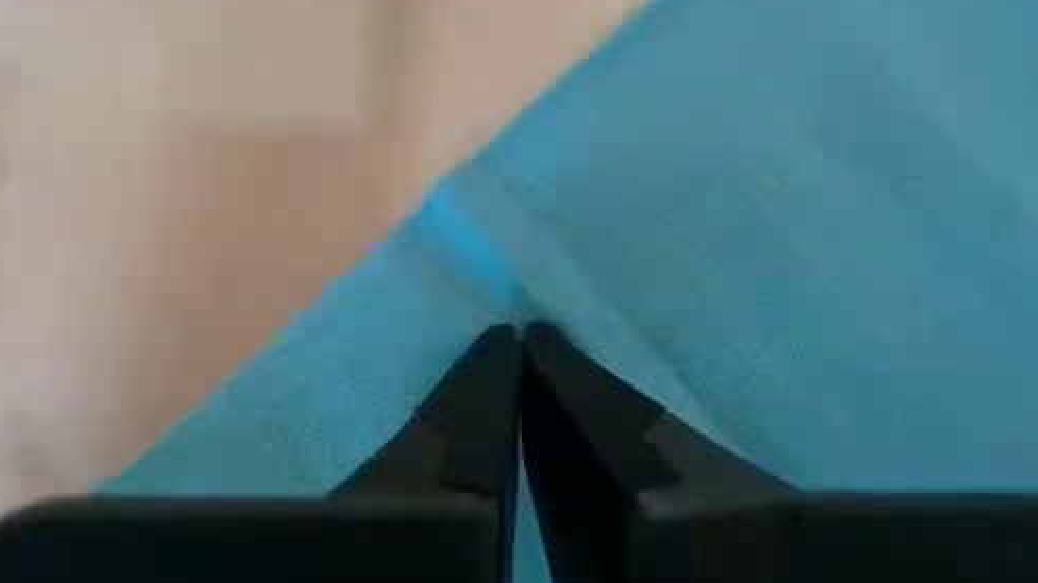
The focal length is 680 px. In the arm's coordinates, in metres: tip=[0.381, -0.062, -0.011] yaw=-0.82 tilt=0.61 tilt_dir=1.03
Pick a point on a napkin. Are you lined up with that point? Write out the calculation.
Napkin: at (466, 251)
Going straight down, the gripper lands at: (517, 367)
Error right in the picture ≈ -0.007 m
Error up in the picture ≈ 0.019 m
Picture right, in the arm's axes = (cos(yaw), sin(yaw)) = (cos(-0.82), sin(-0.82)) = (0.682, -0.731)
Picture up, in the arm's axes = (-sin(yaw), cos(yaw)) = (0.731, 0.682)
Move = error right · picture right + error up · picture up = -0.007 · (0.682, -0.731) + 0.019 · (0.731, 0.682) = (0.009, 0.018) m
New position = tip + move = (0.381, -0.062) + (0.009, 0.018) = (0.390, -0.044) m
Length of the move = √(0.009² + 0.018²) = 0.02012 m
Lined up (within 0.02 m)? 0.02012 ≥ 0.02, so no
